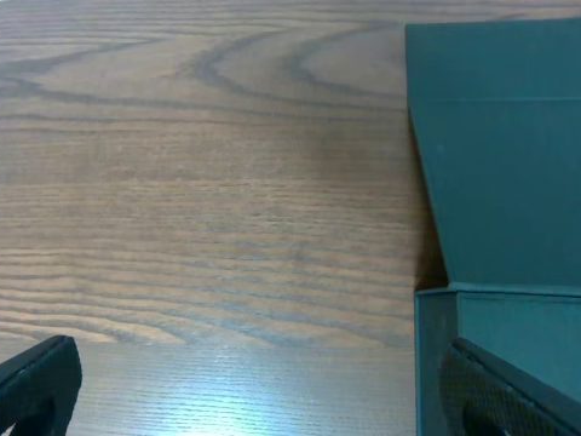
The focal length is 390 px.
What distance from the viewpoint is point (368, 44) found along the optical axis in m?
0.370

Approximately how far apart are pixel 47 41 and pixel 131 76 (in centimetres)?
10.6

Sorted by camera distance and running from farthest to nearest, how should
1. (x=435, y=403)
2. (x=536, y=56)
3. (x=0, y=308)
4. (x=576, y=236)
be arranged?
(x=536, y=56) > (x=0, y=308) > (x=435, y=403) > (x=576, y=236)

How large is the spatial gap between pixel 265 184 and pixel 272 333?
126 millimetres

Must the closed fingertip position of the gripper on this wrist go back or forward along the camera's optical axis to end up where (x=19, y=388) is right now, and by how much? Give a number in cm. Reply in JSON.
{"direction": "back", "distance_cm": 2.5}

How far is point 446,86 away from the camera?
0.358 m

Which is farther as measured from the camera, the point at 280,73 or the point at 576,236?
the point at 280,73

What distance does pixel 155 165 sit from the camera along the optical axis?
0.352m

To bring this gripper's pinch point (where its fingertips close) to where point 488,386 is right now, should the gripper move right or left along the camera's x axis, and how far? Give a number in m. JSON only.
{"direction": "right", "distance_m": 0.047}

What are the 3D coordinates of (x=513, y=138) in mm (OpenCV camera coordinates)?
(179, -64, 331)

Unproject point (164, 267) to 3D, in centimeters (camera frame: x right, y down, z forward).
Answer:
(-11.0, 4.3, 33.3)

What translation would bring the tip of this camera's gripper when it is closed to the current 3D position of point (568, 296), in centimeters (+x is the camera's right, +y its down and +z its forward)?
(17.2, 1.2, 15.0)

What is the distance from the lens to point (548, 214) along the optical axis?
0.286 metres

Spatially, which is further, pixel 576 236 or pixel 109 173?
pixel 109 173

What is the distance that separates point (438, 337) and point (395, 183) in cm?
13.0

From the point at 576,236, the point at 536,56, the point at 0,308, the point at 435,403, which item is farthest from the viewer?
the point at 536,56

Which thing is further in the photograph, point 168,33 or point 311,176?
point 168,33

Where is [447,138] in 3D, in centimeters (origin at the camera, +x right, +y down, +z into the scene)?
(12.7, -6.5, 33.3)

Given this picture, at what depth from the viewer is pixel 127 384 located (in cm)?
31.5

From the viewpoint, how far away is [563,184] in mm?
303

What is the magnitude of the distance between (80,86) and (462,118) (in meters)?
0.358

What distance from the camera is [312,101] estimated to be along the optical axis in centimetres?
36.0

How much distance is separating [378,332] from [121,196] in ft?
0.822

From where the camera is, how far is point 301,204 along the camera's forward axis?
34.1 cm

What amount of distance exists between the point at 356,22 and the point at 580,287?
0.282 metres

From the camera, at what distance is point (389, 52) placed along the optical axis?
36.7cm

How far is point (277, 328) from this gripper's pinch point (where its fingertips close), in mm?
233
